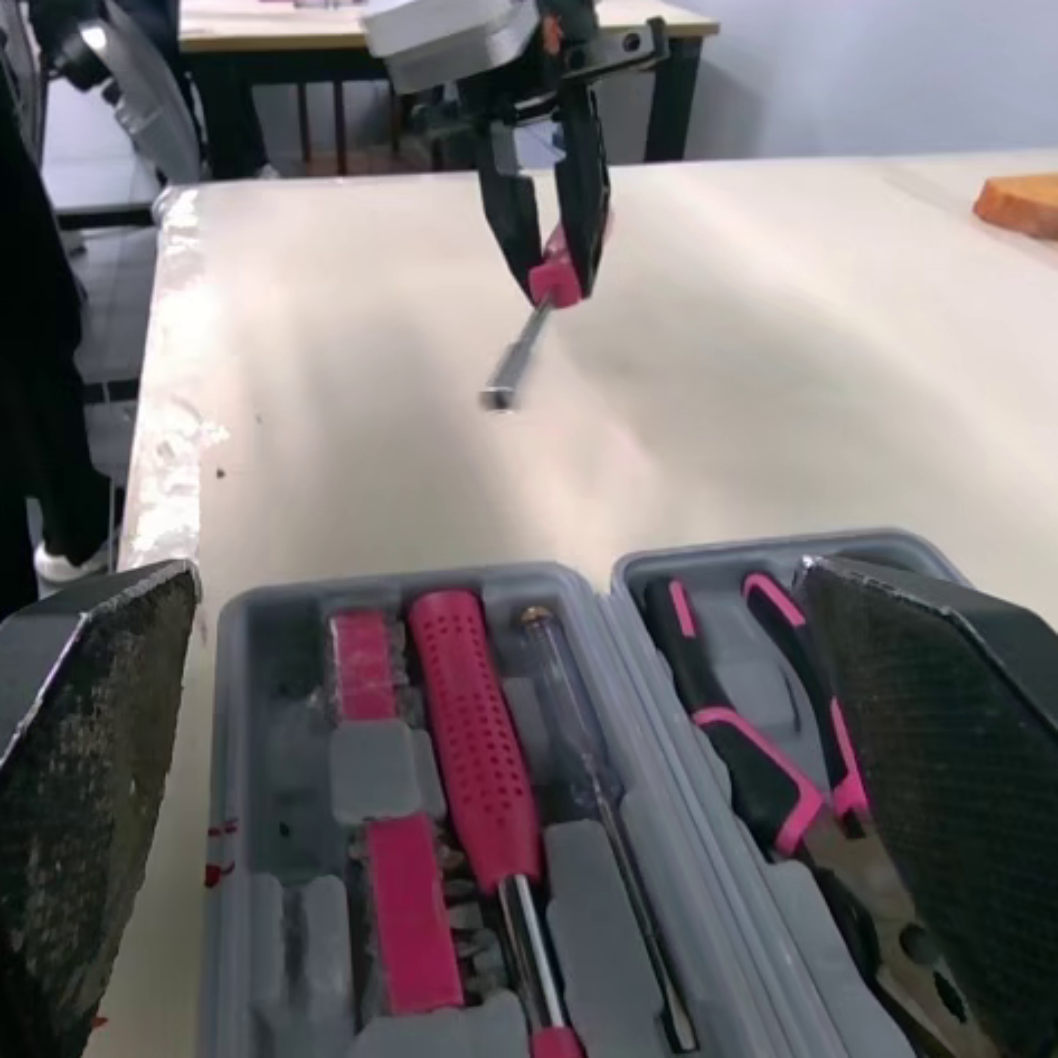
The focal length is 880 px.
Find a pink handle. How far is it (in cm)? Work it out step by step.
Location: (482, 759)
Opposite edges: (436, 749), (513, 732)
Span in the image = √((513 − 436)² + (749 − 732)²) = 79 px
Real span ≈ 2.2 cm
Depth = focal length × real span / span in the image = 880 × 2.2 / 79 = 24.5 cm
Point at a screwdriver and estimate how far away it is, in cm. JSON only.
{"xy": [571, 719], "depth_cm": 25.1}
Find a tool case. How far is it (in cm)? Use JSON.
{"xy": [763, 976], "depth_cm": 19.1}
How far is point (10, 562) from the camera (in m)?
0.925
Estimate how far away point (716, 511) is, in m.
0.343
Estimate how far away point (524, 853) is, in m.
0.215
